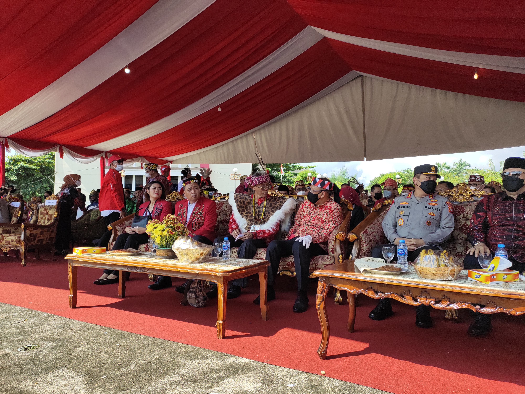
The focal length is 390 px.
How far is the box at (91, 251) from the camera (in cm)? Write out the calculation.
Opposite edges: (73, 251), (106, 250)
Actual size ~ 28.8 cm
Apparent size = sqrt((106 - 73)**2 + (251 - 250)**2) = 33 px
Depth = focal length * actual size / apparent size = 390 * 28.8 / 33 = 340.4 cm
